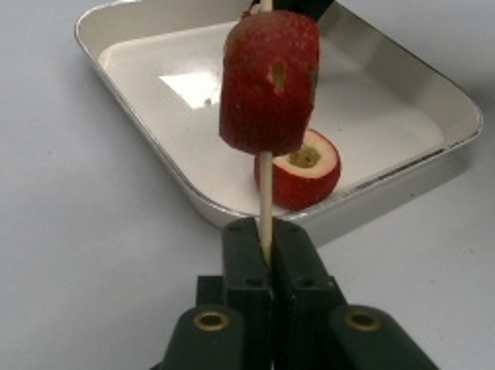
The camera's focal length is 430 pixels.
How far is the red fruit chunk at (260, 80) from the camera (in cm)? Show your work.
Real span ≈ 1.6 cm
Edge pixels: (224, 78), (314, 85)
Apparent span = √((314 − 224)² + (85 − 78)²) = 90 px
Depth = focal length × real span / apparent span = 430 × 1.6 / 90 = 7.6 cm
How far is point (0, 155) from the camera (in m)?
0.16
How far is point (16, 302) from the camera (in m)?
0.13
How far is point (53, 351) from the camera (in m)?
0.12
